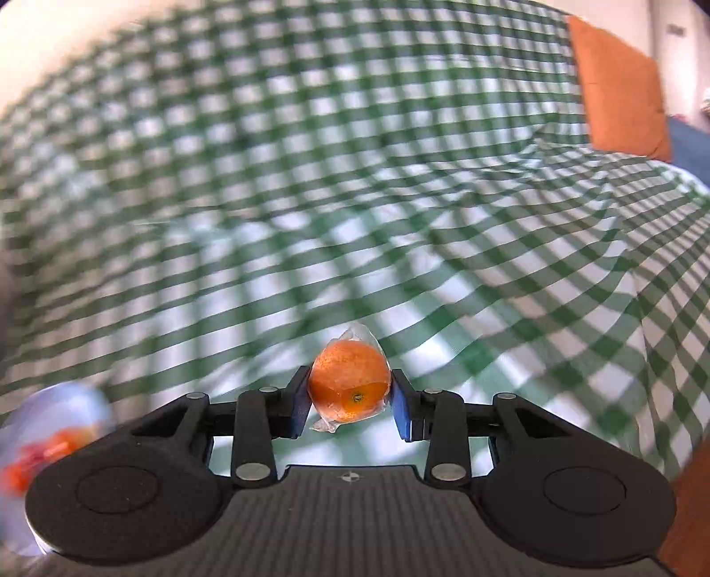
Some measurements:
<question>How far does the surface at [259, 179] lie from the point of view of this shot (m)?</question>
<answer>Estimated at 0.511 m.</answer>
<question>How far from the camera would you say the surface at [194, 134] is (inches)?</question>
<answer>18.4 in from the camera.</answer>
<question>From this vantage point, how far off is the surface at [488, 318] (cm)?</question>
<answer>Close to 28.0 cm.</answer>
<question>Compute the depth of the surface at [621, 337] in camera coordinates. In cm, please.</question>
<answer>Depth: 22.7 cm.</answer>
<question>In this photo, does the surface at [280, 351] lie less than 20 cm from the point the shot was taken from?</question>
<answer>nope</answer>
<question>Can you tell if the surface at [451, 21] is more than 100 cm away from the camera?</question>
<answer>nope</answer>
